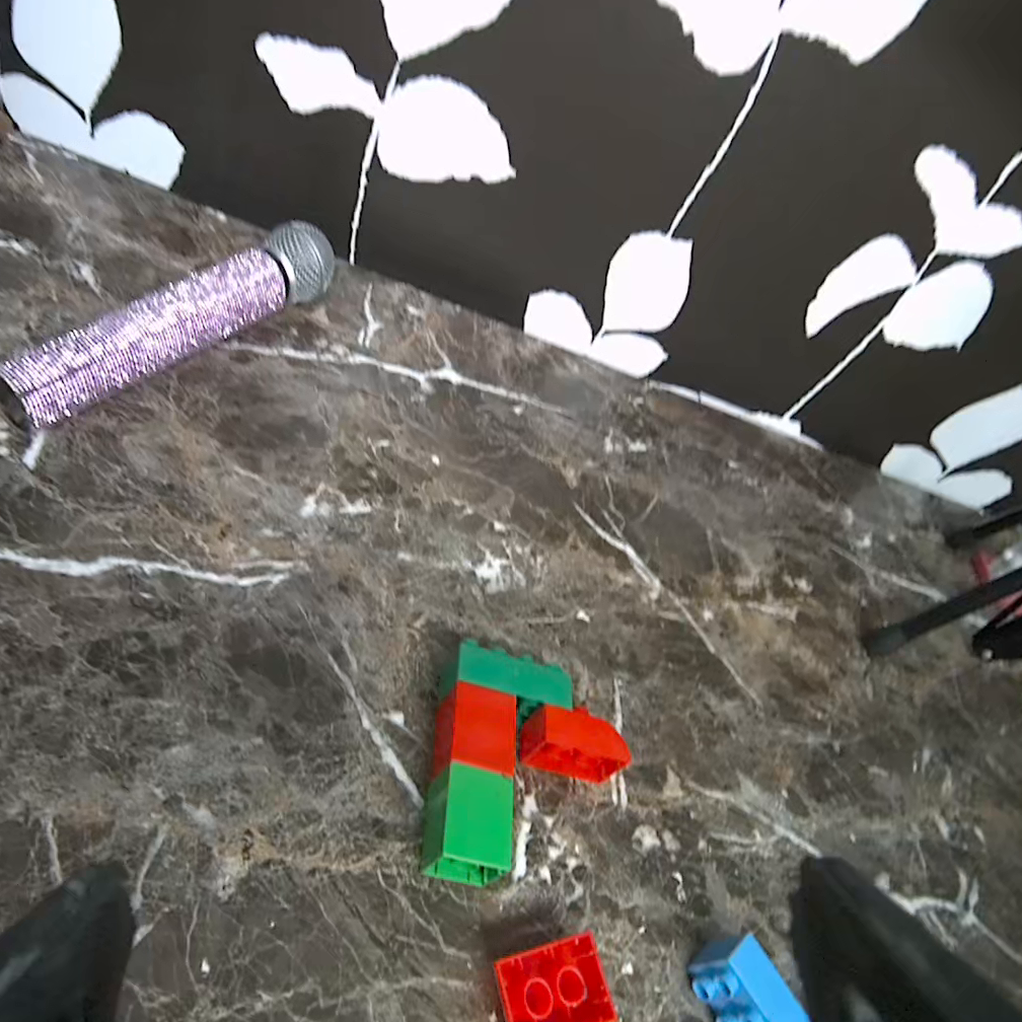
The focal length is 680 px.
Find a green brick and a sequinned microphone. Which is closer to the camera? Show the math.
Green brick: at (470, 796), depth ≈ 30.5 cm
Sequinned microphone: at (72, 370), depth ≈ 36.1 cm
Compare the depths: 30.5 < 36.1
Closer to the camera: green brick
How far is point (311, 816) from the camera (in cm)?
30.7
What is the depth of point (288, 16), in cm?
46.8
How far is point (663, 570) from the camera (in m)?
0.479
